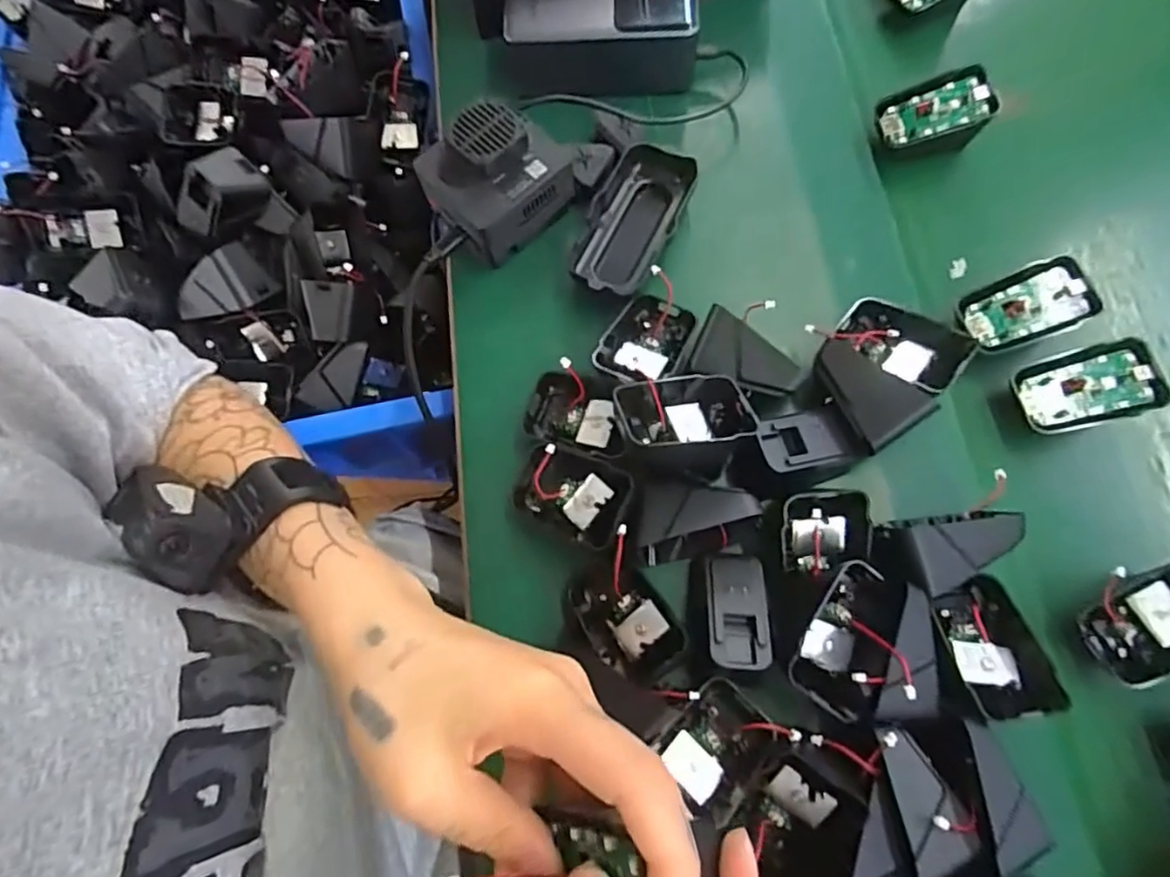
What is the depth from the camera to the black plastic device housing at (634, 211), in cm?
40.8
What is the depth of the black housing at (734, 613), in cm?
32.1
